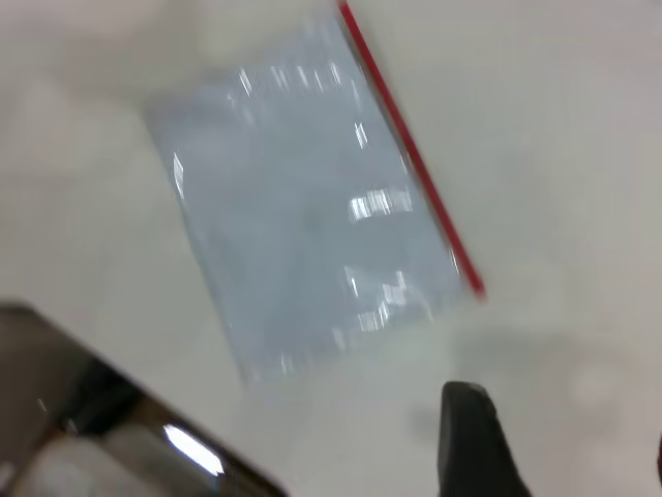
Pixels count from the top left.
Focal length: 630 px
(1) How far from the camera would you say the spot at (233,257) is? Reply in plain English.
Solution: The depth is 22.6 in.
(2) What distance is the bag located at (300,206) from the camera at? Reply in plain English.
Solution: Its depth is about 22.4 in.
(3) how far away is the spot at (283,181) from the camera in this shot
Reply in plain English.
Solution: 22.7 in, roughly.
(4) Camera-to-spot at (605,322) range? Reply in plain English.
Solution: The spot at (605,322) sits about 20.1 in away.
